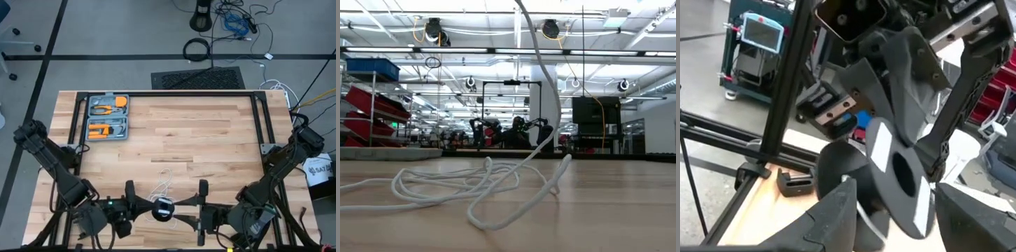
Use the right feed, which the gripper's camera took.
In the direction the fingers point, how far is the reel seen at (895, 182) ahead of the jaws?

Close to 1.0in.

